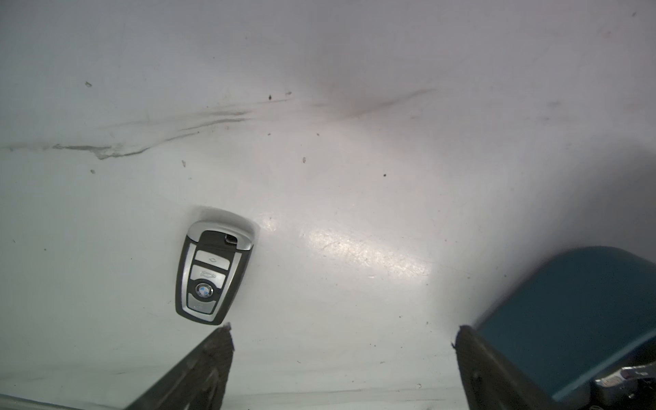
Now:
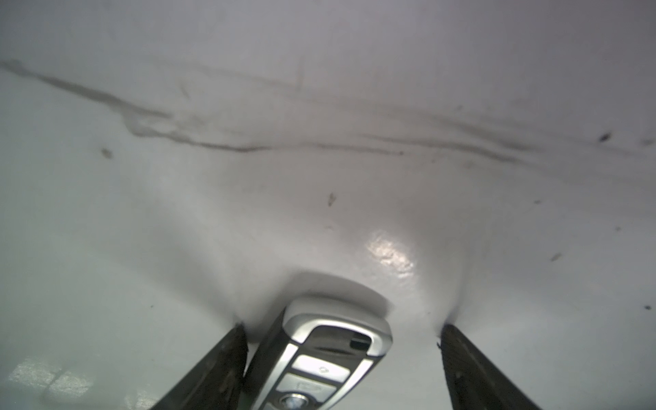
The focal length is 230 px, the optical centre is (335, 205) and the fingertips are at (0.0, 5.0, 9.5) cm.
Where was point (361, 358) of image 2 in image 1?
[234, 251]
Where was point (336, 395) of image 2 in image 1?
[227, 281]
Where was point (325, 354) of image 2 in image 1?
[212, 249]
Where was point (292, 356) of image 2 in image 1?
[194, 252]
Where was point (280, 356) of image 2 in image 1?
[187, 253]
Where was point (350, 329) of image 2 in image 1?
[223, 233]
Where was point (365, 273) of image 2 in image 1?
[222, 200]
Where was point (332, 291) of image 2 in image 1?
[213, 217]
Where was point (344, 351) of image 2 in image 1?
[222, 246]
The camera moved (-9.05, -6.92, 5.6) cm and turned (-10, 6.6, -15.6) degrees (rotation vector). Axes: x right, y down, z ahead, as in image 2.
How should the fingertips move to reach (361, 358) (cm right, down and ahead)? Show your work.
In image 1: (234, 251)
Lens distortion: small
With the camera's turn undone = (234, 251) rotated by (10, -6.6, 15.6) degrees = (198, 178)
Shift in y = 178 - 358 = -180 px
Pixels from centre = 178 - 205 = -27 px
Depth = (focal length · move down - pixels from centre · move ahead) / shift = (230 · (-6.92) - (-27) · 5.6) / (-180) = (-1591.6 - (-151.2)) / (-180) = -1440.4 / (-180) = 8.0 cm
Right of the camera ≈ 0.9 cm
Down from the camera ≈ 5.0 cm
Offset = (right, down, depth) - fingertips = (0.9, 5.0, 8.0) - (0.0, 5.0, 9.5) = (0.9, 0.0, -1.5) cm
If I closed now, would that point be between the fingertips? yes
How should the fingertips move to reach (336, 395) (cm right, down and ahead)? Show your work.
In image 1: (227, 281)
Lens distortion: small
With the camera's turn undone = (227, 281) rotated by (10, -6.6, 15.6) degrees = (185, 206)
Shift in y = 206 - 395 = -189 px
Pixels from centre = 206 - 205 = 1 px
Depth = (focal length · move down - pixels from centre · move ahead) / shift = (230 · (-6.92) - 1 · 5.6) / (-189) = (-1591.6 - 5.6) / (-189) = -1597.2 / (-189) = 8.5 cm
Right of the camera ≈ 0.0 cm
Down from the camera ≈ 6.6 cm
Offset = (right, down, depth) - fingertips = (0.0, 6.6, 8.5) - (0.0, 5.0, 9.5) = (0.0, 1.6, -1.0) cm
If I closed now, would that point be between the fingertips? yes
